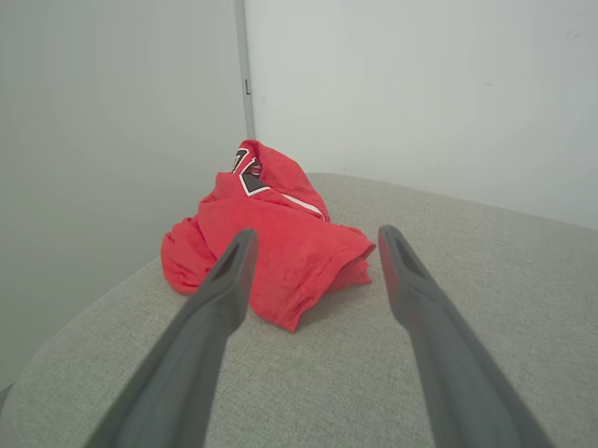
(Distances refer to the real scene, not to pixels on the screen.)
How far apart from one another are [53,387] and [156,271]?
13.0 centimetres

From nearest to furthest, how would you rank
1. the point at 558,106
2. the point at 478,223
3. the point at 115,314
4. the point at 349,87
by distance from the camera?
the point at 115,314 → the point at 478,223 → the point at 558,106 → the point at 349,87

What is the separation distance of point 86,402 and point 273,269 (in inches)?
6.45

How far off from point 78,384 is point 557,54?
0.738 metres

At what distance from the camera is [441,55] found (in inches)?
20.96

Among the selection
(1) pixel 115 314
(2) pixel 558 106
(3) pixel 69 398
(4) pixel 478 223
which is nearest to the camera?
(3) pixel 69 398

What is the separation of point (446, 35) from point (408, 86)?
0.109 metres

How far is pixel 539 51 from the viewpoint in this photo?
451 mm

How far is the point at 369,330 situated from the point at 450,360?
204 mm

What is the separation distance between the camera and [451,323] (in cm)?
6.4

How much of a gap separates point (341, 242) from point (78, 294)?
575 millimetres

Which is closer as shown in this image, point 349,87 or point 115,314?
point 115,314

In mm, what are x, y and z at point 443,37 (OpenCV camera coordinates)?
(261, -341, 518)

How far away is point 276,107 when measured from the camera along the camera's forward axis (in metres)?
0.784

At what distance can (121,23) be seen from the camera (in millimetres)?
528

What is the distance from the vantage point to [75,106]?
51.4cm

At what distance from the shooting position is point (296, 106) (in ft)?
2.459

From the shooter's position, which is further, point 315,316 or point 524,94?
point 524,94

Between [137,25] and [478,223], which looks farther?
[137,25]

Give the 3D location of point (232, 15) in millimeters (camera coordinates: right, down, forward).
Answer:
(-151, -471, 689)

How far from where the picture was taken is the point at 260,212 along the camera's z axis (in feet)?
0.915

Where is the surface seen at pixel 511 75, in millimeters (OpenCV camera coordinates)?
(371, -262, 487)

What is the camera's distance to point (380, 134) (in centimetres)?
66.4
